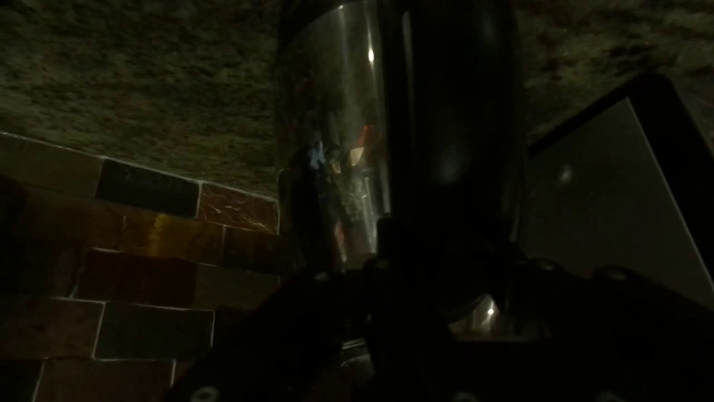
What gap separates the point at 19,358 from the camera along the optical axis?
31.9 cm

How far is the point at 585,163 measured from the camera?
381 mm

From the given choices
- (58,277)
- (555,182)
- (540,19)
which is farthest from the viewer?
(555,182)

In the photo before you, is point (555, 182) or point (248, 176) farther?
point (248, 176)

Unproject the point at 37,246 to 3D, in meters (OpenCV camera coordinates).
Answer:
(-0.276, 0.038, 0.351)

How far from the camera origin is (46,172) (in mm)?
376

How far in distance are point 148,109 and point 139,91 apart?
2.2 centimetres

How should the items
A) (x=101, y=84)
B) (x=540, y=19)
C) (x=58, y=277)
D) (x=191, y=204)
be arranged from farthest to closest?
(x=191, y=204) > (x=58, y=277) > (x=101, y=84) > (x=540, y=19)

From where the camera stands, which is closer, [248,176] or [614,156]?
[614,156]

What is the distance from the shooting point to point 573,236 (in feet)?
1.25

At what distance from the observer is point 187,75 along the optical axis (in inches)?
12.77

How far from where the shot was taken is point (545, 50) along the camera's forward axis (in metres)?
0.32

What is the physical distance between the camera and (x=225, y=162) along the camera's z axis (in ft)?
1.44

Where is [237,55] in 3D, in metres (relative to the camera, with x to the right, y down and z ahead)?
(-0.092, -0.111, 0.309)

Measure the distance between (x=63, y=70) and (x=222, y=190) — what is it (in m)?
0.20

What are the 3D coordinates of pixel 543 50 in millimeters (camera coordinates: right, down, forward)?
(145, -120, 324)

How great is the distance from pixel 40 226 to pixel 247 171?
0.622ft

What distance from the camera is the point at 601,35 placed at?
31.4cm

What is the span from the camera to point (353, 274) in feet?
0.43

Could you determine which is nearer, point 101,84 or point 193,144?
point 101,84

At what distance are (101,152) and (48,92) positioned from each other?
0.276ft

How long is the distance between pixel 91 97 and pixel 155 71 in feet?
0.22

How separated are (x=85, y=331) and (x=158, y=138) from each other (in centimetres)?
18.1
